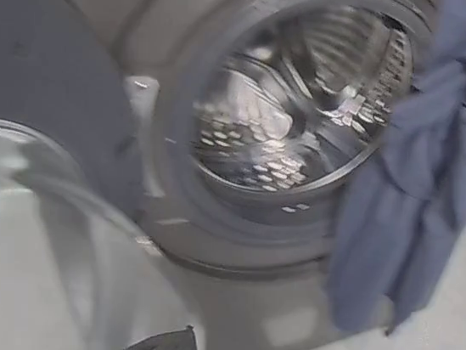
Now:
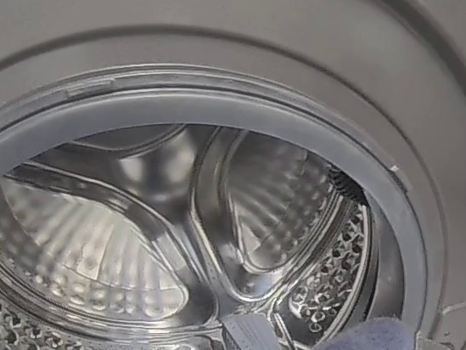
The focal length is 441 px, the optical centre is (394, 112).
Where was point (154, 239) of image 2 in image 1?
[261, 85]
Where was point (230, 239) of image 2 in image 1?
[313, 75]
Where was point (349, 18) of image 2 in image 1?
out of view
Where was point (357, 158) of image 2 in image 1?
[394, 7]
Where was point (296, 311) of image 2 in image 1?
[364, 116]
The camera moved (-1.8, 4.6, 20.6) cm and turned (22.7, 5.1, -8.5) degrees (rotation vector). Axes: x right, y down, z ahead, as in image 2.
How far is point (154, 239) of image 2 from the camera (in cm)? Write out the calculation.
Same point in image 1: (261, 85)
Lens distortion: too large to triangulate
Depth ~ 46.9 cm
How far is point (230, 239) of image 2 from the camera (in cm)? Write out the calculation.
Same point in image 1: (313, 75)
Lens distortion: too large to triangulate
Depth ~ 52.2 cm
